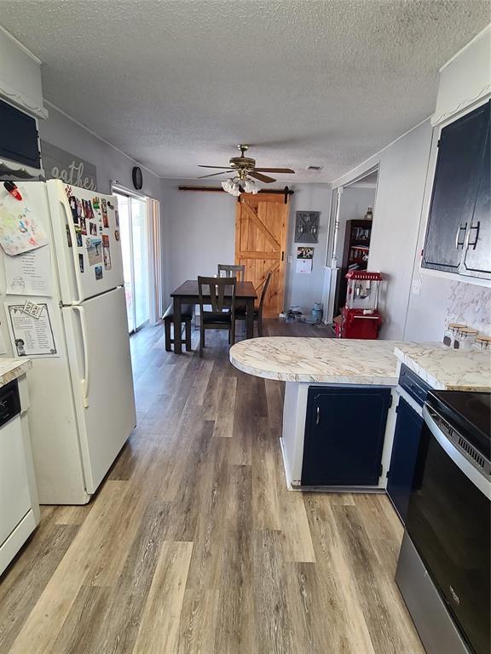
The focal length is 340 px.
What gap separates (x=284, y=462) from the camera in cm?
232

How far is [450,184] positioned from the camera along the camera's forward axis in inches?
69.5

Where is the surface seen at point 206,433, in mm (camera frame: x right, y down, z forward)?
(-303, 828, 2670)

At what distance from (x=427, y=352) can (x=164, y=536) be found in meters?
1.66

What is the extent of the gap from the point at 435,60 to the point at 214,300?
288 centimetres

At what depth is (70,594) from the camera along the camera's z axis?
145 cm

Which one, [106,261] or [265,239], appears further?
[265,239]

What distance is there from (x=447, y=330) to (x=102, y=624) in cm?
229

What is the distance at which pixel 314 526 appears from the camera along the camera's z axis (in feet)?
5.98

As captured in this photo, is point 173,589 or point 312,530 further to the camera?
point 312,530

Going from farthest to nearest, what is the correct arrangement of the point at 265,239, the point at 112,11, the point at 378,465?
the point at 265,239 > the point at 378,465 > the point at 112,11

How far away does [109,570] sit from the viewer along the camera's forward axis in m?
1.56

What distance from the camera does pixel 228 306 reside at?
173 inches

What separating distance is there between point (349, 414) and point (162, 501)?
3.88ft

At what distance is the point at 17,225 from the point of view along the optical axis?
1.52m

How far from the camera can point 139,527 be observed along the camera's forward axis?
1.79 m

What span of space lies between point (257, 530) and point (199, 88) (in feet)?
8.88

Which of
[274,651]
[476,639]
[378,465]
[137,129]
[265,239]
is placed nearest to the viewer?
[476,639]

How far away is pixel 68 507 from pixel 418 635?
1778 millimetres

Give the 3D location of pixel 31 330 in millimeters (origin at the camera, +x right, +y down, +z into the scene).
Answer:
(-1043, 19, 1665)

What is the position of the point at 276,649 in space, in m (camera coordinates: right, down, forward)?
(0.12, 1.20, 1.27)

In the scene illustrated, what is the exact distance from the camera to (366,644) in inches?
51.0

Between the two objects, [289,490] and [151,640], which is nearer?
[151,640]
